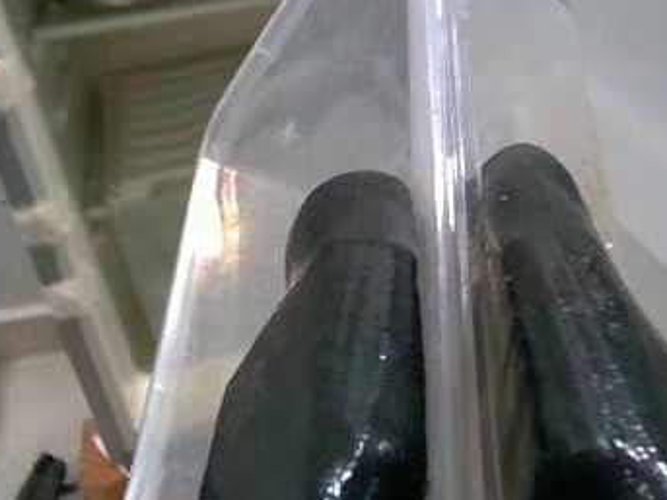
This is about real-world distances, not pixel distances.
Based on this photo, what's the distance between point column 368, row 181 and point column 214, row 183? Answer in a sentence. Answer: The straight-line distance between point column 368, row 181 and point column 214, row 183 is 123 mm.
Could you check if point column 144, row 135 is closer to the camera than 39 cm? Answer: no
